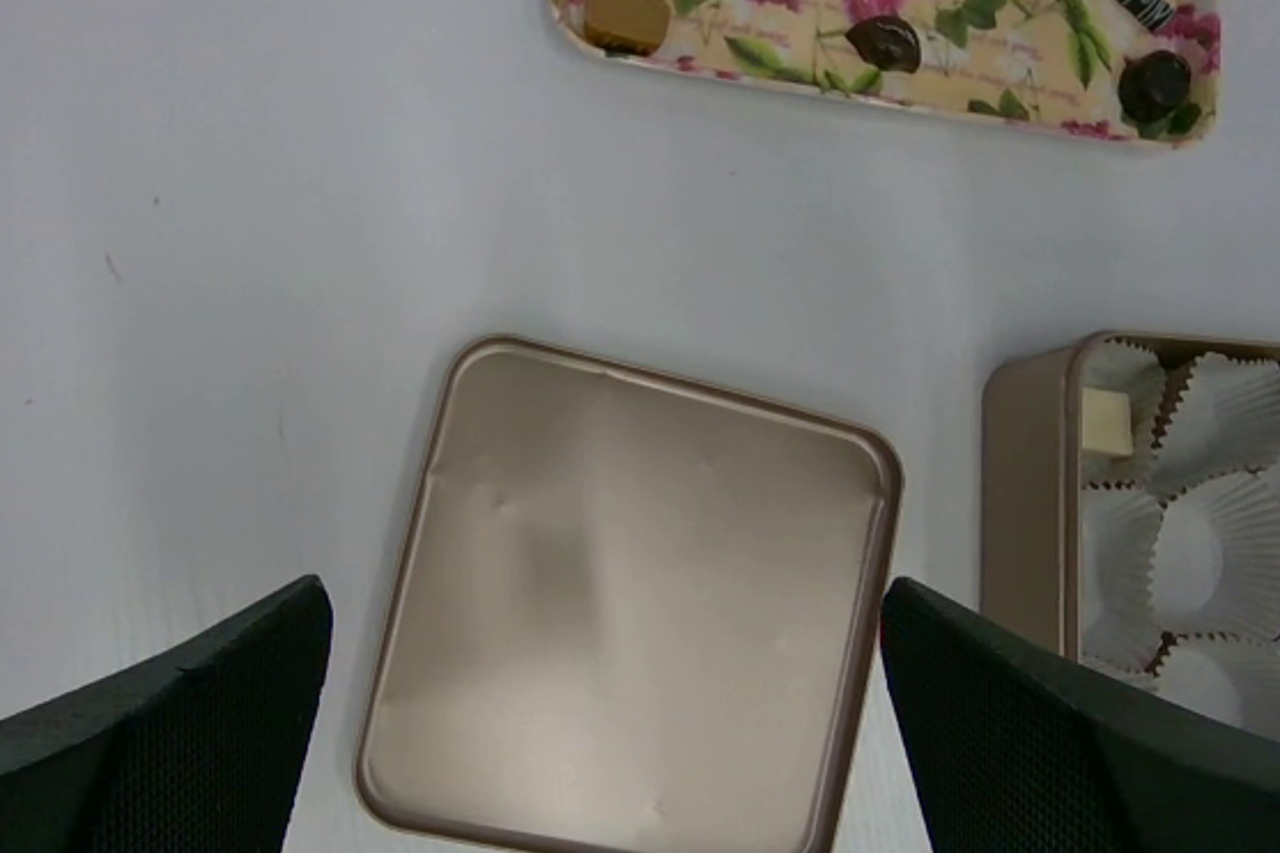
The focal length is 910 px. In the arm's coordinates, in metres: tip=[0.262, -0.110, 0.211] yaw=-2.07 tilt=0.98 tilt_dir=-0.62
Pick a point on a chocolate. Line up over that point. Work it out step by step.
Chocolate: pixel (885, 40)
Where the gripper would land: (518, 589)
Offset right in the image ≈ 0.149 m
Offset up in the image ≈ 0.226 m
Image right, in the arm's axes = (cos(yaw), sin(yaw)) = (cos(-2.07), sin(-2.07)) = (-0.479, -0.878)
Image up, in the arm's axes = (-sin(yaw), cos(yaw)) = (0.878, -0.479)
Move = offset right · image right + offset up · image up = 0.149 · (-0.479, -0.878) + 0.226 · (0.878, -0.479) = (0.127, -0.239) m
Target = tip + move = (0.262, -0.110) + (0.127, -0.239) = (0.389, -0.349) m
Length of the move = √(0.127² + (-0.239)²) = 0.271 m
Lined up to begin with (within 0.02 m)? 0.271 ≥ 0.02, so no
